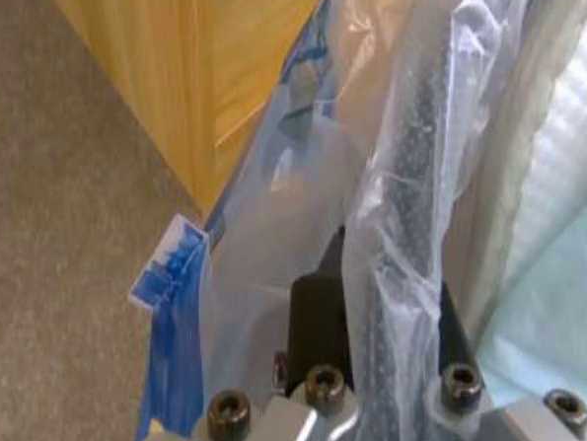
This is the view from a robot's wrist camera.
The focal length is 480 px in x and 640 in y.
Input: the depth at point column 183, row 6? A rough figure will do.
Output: 0.35 m
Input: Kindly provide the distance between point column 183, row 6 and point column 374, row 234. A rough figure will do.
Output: 0.29 m
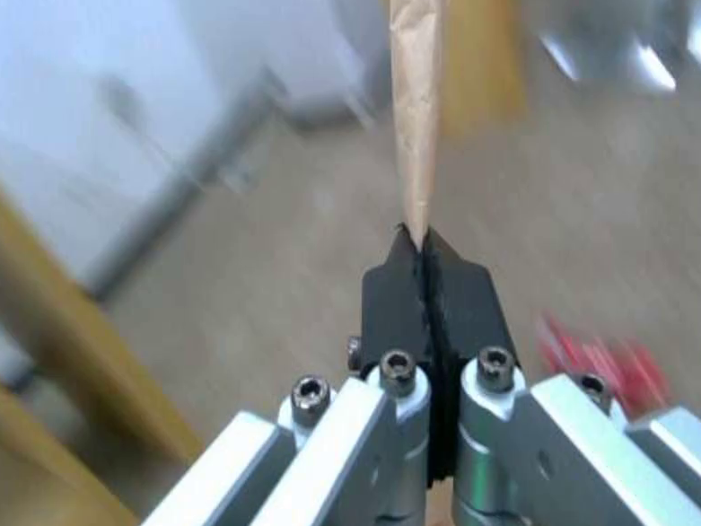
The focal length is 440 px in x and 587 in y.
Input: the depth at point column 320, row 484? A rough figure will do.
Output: 0.07 m
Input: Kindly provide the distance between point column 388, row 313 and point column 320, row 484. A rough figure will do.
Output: 0.05 m
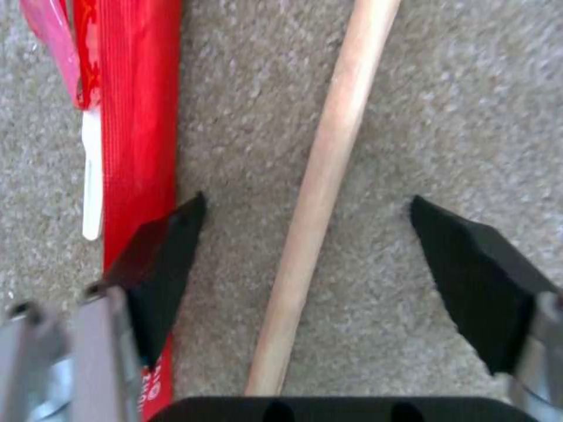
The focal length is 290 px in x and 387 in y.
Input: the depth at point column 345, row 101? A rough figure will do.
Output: 0.11 m
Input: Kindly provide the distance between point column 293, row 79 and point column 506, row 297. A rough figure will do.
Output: 0.09 m
